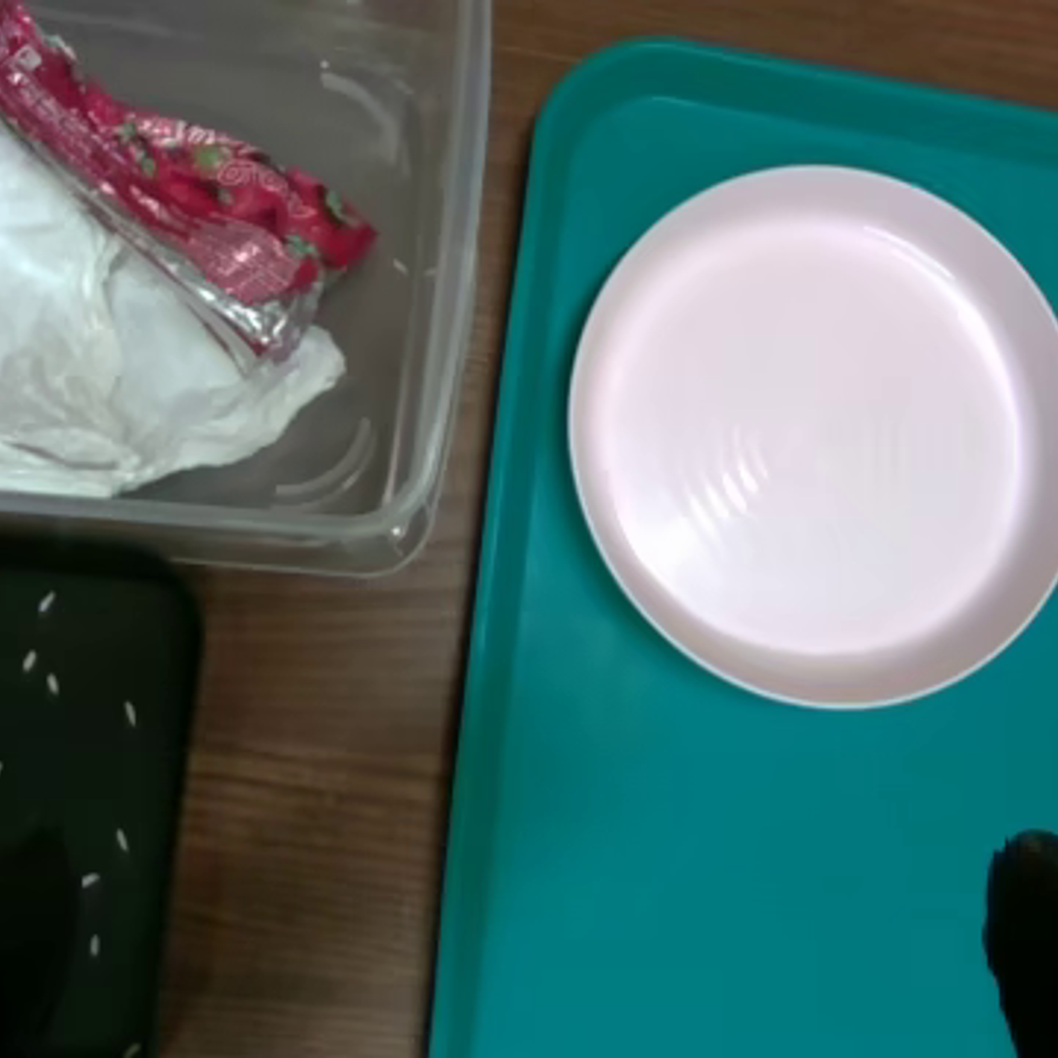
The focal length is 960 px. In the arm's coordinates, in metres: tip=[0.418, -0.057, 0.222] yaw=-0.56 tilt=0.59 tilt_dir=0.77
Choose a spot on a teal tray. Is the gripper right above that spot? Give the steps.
Teal tray: at (721, 847)
Going straight down, the gripper lands at: (425, 706)
Gap right in the image: about 0.102 m
Gap up in the image: about -0.047 m
Image right, in the arm's axes = (cos(yaw), sin(yaw)) = (cos(-0.56), sin(-0.56)) = (0.847, -0.531)
Image up, in the arm's axes = (-sin(yaw), cos(yaw)) = (0.531, 0.847)
Move = gap right * image right + gap up * image up = 0.102 * (0.847, -0.531) + (-0.047) * (0.531, 0.847) = (0.061, -0.094) m
Goal = tip + move = (0.418, -0.057) + (0.061, -0.094) = (0.479, -0.151) m
Distance to move = sqrt(0.061^2 + (-0.094)^2) = 0.112 m
Lined up (within 0.02 m)? 0.112 >= 0.02, so no
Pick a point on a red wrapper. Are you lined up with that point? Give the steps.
Red wrapper: at (230, 218)
Going straight down, the gripper lands at: (425, 706)
Gap right in the image: about -0.064 m
Gap up in the image: about 0.147 m
Image right, in the arm's axes = (cos(yaw), sin(yaw)) = (cos(-0.56), sin(-0.56)) = (0.847, -0.531)
Image up, in the arm's axes = (-sin(yaw), cos(yaw)) = (0.531, 0.847)
Move = gap right * image right + gap up * image up = -0.064 * (0.847, -0.531) + 0.147 * (0.531, 0.847) = (0.024, 0.158) m
Goal = tip + move = (0.418, -0.057) + (0.024, 0.158) = (0.442, 0.101) m
Distance to move = sqrt(0.024^2 + 0.158^2) = 0.160 m
Lined up (within 0.02 m)? 0.160 >= 0.02, so no
